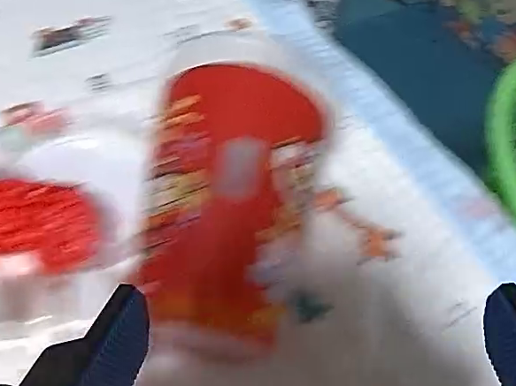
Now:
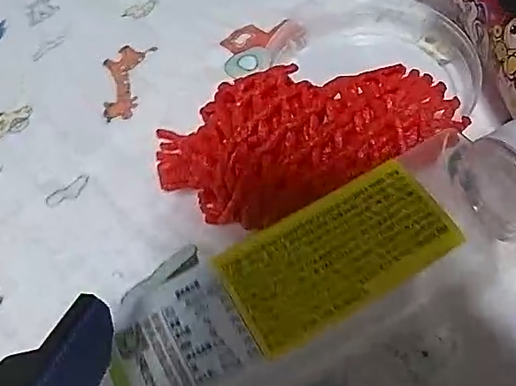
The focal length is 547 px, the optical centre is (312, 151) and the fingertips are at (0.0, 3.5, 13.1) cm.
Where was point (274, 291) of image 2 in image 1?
out of view
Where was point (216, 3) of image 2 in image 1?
[27, 75]
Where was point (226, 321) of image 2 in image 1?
out of view
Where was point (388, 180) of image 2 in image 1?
out of view
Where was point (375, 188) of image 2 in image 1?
out of view
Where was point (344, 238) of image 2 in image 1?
out of view
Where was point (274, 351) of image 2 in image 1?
out of view
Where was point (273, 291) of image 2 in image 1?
out of view
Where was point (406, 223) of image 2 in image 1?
out of view
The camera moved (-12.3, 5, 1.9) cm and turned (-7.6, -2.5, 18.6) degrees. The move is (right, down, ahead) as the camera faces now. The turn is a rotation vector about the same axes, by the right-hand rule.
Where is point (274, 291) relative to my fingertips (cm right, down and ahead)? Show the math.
Same point in image 1: out of view, so can't triangulate
Depth ≈ 13.6 cm
Right of the camera = (x - centre x) · depth / focal length = (274 - 312) · 13.6 / 547 = -0.9 cm
Down from the camera = (y - centre y) · depth / focal length = (291 - 151) · 13.6 / 547 = 3.5 cm
From the fingertips = (right, down, depth) - fingertips = (-0.9, 3.5, 13.6) - (0.0, 3.5, 13.1) = (-0.9, 0.0, 0.5) cm
If I closed now, would that point be between the fingertips? maybe
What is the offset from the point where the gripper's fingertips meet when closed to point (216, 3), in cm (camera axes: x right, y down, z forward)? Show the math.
Same point in image 1: (27, 75)
Lens distortion: too large to triangulate
Depth ≈ 28.6 cm
Right of the camera ≈ -5.2 cm
Down from the camera ≈ -8.0 cm
From the fingertips = (right, down, depth) - fingertips = (-5.2, -8.0, 28.6) - (0.0, 3.5, 13.1) = (-5.2, -11.5, 15.5) cm
If I closed now, would that point be between the fingertips? no
